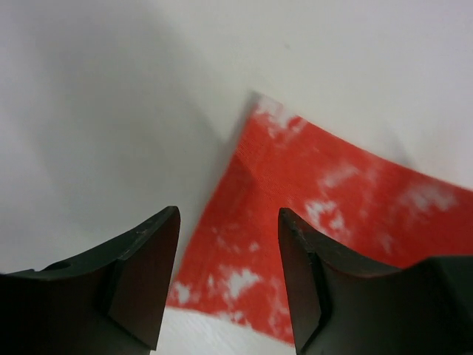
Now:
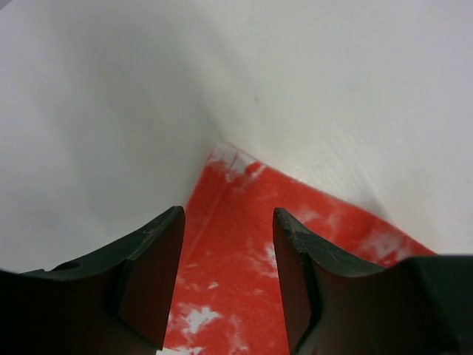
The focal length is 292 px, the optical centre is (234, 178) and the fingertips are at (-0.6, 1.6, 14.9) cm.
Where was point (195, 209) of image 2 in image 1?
[238, 166]
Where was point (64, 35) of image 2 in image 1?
out of view
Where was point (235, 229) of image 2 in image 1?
[277, 187]
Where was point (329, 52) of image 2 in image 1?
out of view
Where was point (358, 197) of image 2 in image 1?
[392, 152]
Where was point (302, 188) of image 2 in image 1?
[341, 144]
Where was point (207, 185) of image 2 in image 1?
[251, 139]
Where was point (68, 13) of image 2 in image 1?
out of view
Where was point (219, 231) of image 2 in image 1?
[261, 189]
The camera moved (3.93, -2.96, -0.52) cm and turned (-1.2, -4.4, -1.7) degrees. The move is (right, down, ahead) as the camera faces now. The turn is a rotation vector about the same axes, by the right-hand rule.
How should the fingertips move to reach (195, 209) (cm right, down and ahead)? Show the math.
Same point in image 1: (238, 166)
Lens distortion: small
Without the rotation = (238, 166) rotated by (1.2, 4.4, 1.7) degrees = (261, 160)
Parallax in x = 261 − 195 = 66 px
Pixels from centre = 261 − 234 = 27 px
Depth = (focal length × move right − pixels from centre × move ahead) ÷ parallax = (292 × 3.93 − 27 × (-0.52)) ÷ 66 = (1147.56 − (-14.04)) ÷ 66 = 1161.6 ÷ 66 = 17.6 cm
Right of the camera = (x − centre x) × depth ÷ focal length = (195 − 234) × 17.6 ÷ 292 = -2.4 cm
Down from the camera = (y − centre y) × depth ÷ focal length = (209 − 178) × 17.6 ÷ 292 = 1.9 cm
Offset = (right, down, depth) − fingertips = (-2.4, 1.9, 17.6) − (-0.6, 1.6, 14.9) = (-1.8, 0.3, 2.7) cm
If I closed now, would that point be between the fingertips? no
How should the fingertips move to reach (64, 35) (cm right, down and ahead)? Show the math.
Same point in image 1: out of view, so can't triangulate
Depth ≈ 16.5 cm
Right of the camera = (x − centre x) × depth ÷ focal length = (64 − 234) × 16.5 ÷ 292 = -9.6 cm
Down from the camera = (y − centre y) × depth ÷ focal length = (35 − 178) × 16.5 ÷ 292 = -8.1 cm
Offset = (right, down, depth) − fingertips = (-9.6, -8.1, 16.5) − (-0.6, 1.6, 14.9) = (-9.0, -9.7, 1.6) cm
If I closed now, would that point be between the fingertips? no
